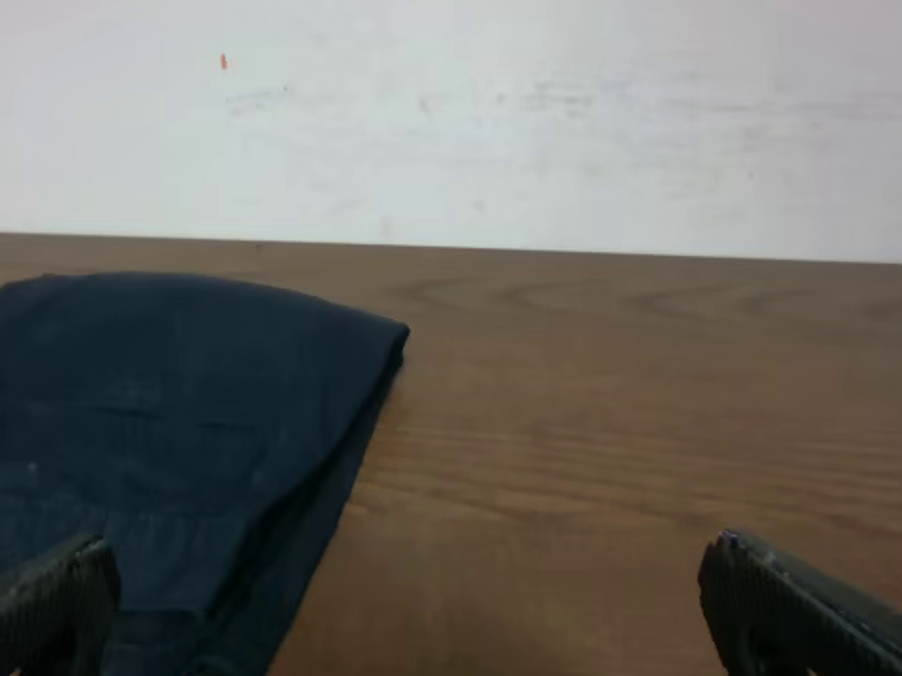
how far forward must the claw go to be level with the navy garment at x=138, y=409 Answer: 19.8 cm
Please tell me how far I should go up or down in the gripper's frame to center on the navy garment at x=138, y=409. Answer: down 9.6 cm
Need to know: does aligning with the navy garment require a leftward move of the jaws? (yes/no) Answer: yes
